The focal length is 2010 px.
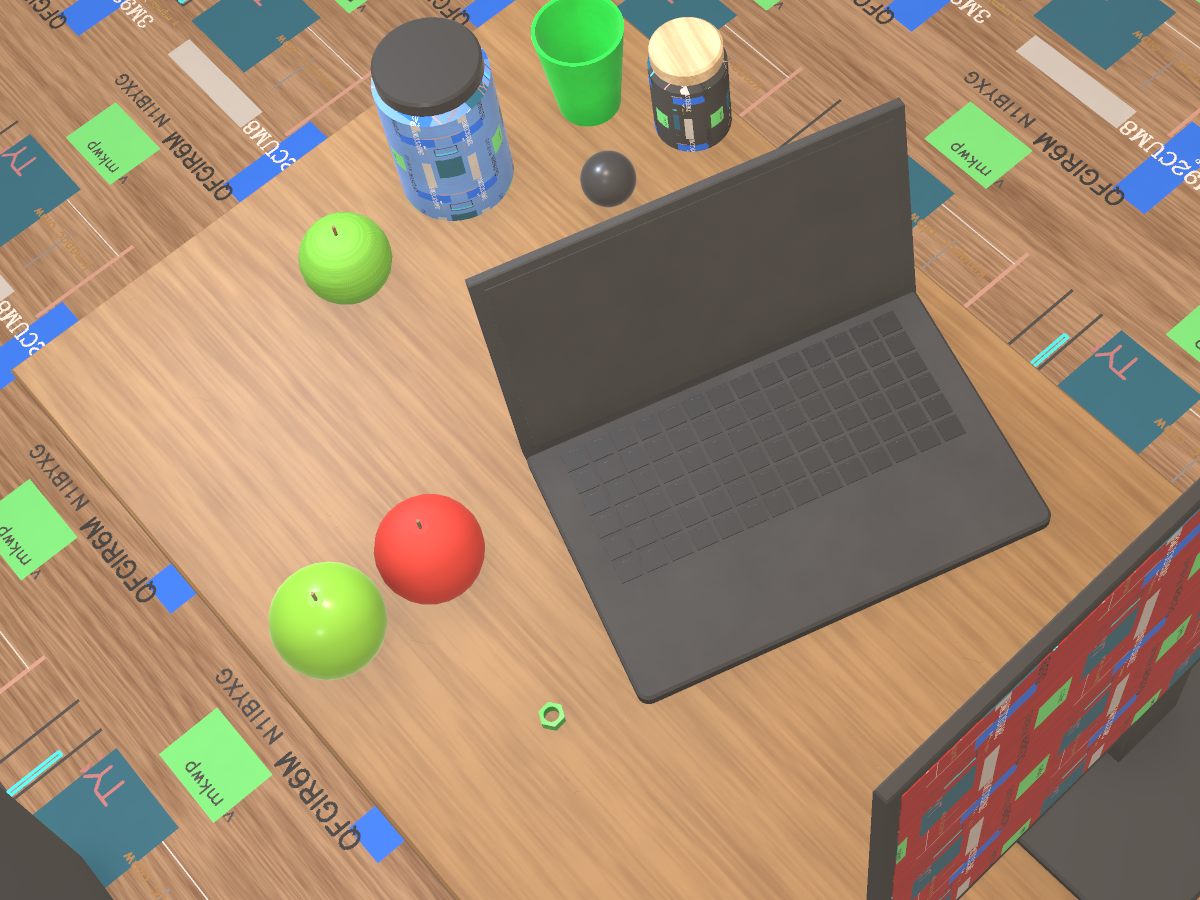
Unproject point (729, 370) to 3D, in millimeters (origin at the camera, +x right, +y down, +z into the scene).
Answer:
(93, -57, 1447)

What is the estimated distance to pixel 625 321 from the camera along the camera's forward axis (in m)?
1.364

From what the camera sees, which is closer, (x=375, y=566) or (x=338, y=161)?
(x=375, y=566)

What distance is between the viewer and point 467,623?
1390mm

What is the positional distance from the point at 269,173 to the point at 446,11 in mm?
327

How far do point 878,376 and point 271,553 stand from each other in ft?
1.474

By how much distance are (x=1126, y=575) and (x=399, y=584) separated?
0.615 m

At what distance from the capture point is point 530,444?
1.422 m

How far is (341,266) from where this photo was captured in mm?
1469

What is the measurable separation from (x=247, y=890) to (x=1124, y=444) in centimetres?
113.2

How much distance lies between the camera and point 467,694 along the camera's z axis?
136.6 cm

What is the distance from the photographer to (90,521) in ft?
7.699

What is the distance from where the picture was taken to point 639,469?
1.418m

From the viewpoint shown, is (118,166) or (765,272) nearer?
(765,272)

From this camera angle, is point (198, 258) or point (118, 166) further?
point (118, 166)

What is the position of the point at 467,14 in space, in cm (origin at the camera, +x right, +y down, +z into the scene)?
(-17.4, -57.1, 263.9)

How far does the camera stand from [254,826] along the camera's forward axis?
215.4 cm
